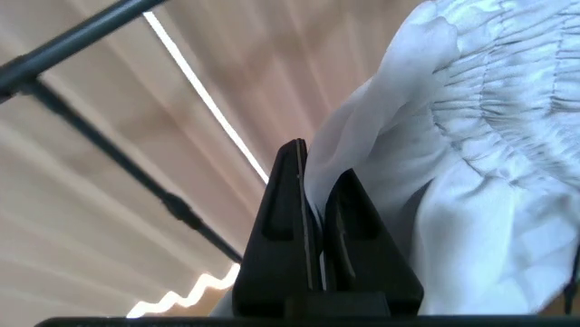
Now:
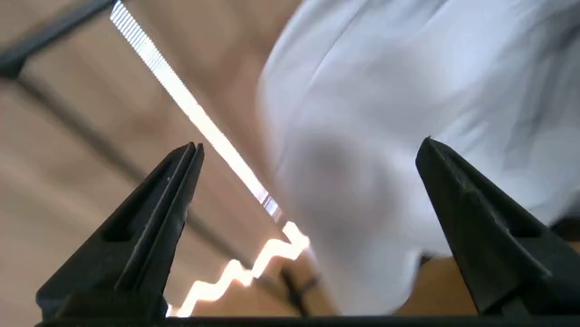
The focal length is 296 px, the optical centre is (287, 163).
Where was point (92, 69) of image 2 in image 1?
[114, 67]
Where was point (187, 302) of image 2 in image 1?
[194, 291]
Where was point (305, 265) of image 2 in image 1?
hidden
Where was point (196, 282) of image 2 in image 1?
[205, 272]
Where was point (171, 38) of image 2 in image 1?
[195, 39]
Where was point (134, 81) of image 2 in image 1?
[155, 80]
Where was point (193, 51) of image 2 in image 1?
[217, 53]
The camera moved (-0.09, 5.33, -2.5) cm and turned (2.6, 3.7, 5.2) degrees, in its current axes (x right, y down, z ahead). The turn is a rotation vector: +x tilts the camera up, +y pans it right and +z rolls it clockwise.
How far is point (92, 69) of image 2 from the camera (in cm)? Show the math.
Same point in image 1: (114, 67)
Lens distortion: small
With the camera's turn undone = (114, 67) rotated by (-2.6, -3.7, -5.2) degrees = (82, 95)
Parallax in y = 95 − 69 = 26 px
Pixels from centre = 95 − 163 = -68 px
Depth = (focal length × move down − pixels from centre × move ahead) ÷ parallax = (296 × 5.33 − (-68) × (-2.5)) ÷ 26 = (1577.68 − 170) ÷ 26 = 1407.68 ÷ 26 = 54.1 cm
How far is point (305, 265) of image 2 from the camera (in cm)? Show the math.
Same point in image 1: hidden, so can't triangulate
Depth ≈ 113.8 cm
